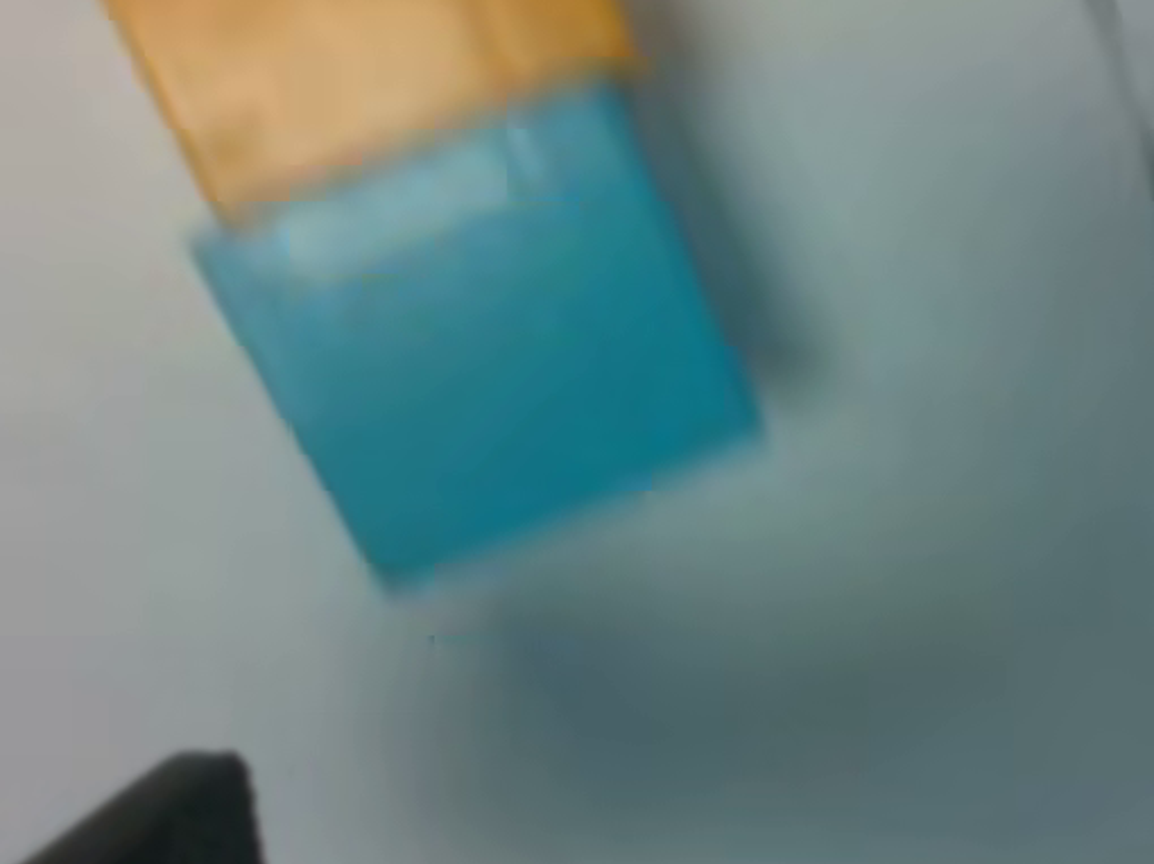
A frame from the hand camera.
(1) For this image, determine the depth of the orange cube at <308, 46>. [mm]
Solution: around 121 millimeters
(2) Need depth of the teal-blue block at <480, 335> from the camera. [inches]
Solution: around 5.0 inches
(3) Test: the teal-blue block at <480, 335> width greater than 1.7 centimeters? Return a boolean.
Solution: true
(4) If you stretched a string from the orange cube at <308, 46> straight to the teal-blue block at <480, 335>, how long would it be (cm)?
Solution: around 2.9 centimeters
